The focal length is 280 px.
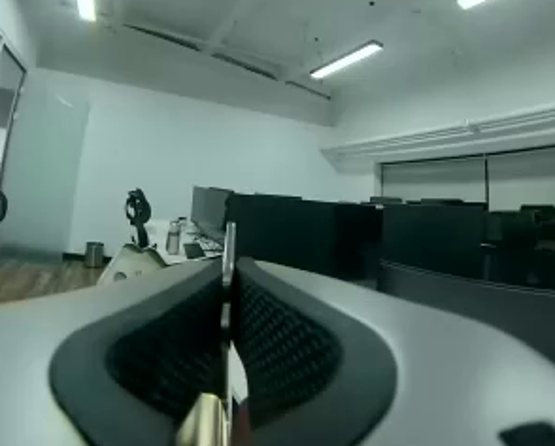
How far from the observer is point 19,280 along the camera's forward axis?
2400 mm

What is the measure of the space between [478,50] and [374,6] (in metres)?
1.435

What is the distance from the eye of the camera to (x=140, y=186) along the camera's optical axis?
3670 millimetres

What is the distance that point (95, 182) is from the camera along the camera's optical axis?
3351 mm

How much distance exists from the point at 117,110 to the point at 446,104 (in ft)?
14.746

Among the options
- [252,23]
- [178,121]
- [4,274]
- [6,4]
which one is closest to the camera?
[6,4]

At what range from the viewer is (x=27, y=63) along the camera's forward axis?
238.5 centimetres

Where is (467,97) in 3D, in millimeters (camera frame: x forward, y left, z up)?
(3033, -2425, 1372)

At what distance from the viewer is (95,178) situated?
10.968 feet

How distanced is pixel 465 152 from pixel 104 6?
17.525ft

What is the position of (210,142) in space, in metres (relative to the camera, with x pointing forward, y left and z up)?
(4.085, 1.005, 1.173)

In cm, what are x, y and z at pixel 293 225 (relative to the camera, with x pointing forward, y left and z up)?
(112.5, -6.1, -1.2)

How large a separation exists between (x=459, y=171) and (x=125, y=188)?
4.563 m

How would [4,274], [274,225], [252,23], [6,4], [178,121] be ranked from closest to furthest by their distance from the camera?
[274,225] → [6,4] → [4,274] → [252,23] → [178,121]

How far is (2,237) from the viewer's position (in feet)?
9.022

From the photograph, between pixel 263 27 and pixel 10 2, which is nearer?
pixel 10 2

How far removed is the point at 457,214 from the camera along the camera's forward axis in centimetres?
102.8

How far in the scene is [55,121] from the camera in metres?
2.889

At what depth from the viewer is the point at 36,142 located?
9.167 feet

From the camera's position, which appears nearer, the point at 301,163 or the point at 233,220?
the point at 233,220

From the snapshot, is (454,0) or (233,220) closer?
(233,220)

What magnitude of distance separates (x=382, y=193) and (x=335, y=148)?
1095 millimetres

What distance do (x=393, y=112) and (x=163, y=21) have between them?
12.382 ft
